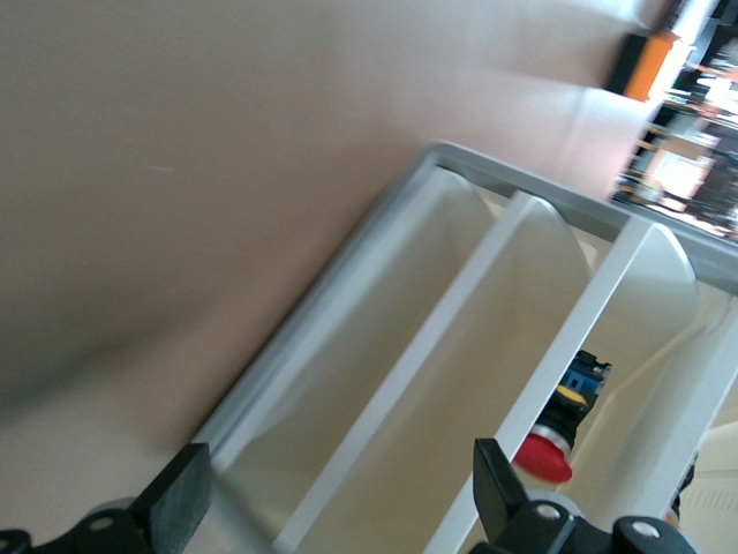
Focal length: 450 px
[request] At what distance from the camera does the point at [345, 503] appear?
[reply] Approx. 24.5cm
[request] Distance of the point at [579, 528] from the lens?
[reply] Approx. 10.1cm
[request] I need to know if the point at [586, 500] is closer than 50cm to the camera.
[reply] Yes
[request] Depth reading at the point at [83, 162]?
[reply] Approx. 15.4cm
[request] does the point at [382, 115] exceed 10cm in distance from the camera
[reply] Yes
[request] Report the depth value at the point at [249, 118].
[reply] Approx. 19.9cm
